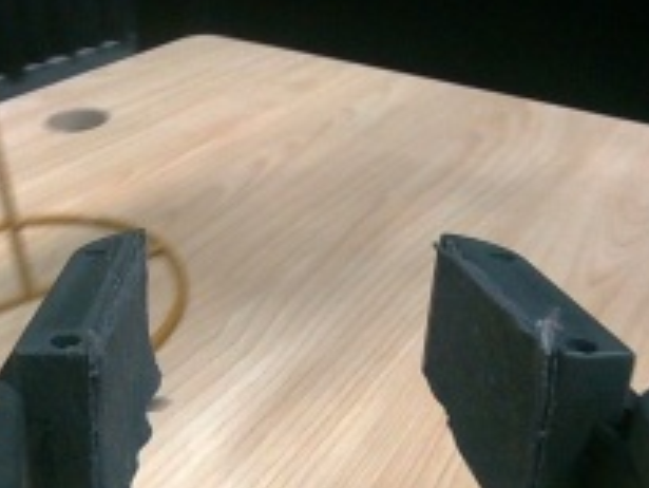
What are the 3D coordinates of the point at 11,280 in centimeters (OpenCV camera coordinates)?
(-16.6, 1.9, 34.5)

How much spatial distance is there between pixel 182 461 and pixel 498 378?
193 mm

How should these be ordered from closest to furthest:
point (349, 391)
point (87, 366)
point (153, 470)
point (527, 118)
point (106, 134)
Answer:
point (87, 366) < point (153, 470) < point (349, 391) < point (106, 134) < point (527, 118)

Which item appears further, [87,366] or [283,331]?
[283,331]

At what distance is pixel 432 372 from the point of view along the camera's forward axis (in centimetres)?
11.3

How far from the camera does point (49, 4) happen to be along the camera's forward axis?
7.898 ft

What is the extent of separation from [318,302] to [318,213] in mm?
89

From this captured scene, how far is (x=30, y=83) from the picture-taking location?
2379mm

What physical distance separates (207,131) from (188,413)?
29.6cm

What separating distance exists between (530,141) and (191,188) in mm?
252

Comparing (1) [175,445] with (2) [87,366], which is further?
(1) [175,445]

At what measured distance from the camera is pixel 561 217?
431mm

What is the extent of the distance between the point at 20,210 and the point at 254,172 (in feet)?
0.510

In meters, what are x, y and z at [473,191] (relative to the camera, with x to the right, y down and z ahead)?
(0.092, -0.033, 0.456)

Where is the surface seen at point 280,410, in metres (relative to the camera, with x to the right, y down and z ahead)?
(-0.019, 0.068, 0.280)

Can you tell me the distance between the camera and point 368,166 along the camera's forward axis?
1.577 ft

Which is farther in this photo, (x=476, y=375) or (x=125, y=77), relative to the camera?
(x=125, y=77)

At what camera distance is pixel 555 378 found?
7.7cm

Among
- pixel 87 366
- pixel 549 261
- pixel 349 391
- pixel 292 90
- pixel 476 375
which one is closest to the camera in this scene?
pixel 87 366

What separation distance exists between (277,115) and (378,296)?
249 mm

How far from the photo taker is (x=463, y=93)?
0.613m

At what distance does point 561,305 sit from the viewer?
0.086 metres

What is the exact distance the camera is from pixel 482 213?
43.2 centimetres
